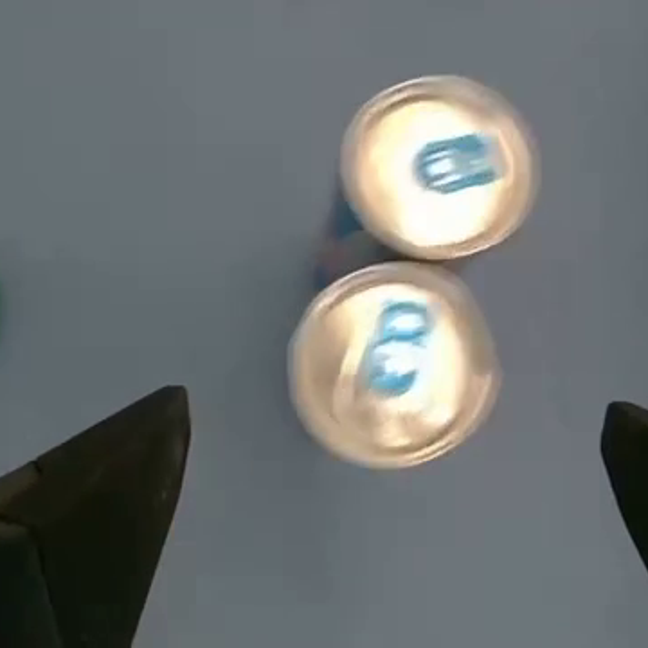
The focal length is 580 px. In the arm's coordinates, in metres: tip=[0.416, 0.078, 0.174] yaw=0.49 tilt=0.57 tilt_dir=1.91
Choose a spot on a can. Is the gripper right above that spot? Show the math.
Can: pixel (395, 368)
Where the gripper would land: (373, 433)
Offset right in the image: about 0.005 m
Offset up in the image: about 0.016 m
Image right, in the arm's axes = (cos(yaw), sin(yaw)) = (cos(0.49), sin(0.49)) = (0.882, 0.471)
Image up, in the arm's axes = (-sin(yaw), cos(yaw)) = (-0.471, 0.882)
Move = offset right * image right + offset up * image up = 0.005 * (0.882, 0.471) + 0.016 * (-0.471, 0.882) = (-0.003, 0.016) m
New position = tip + move = (0.416, 0.078) + (-0.003, 0.016) = (0.413, 0.094) m
Length of the move = sqrt((-0.003)^2 + 0.016^2) = 0.016 m
Lined up (within 0.02 m)? 0.016 < 0.02, so yes
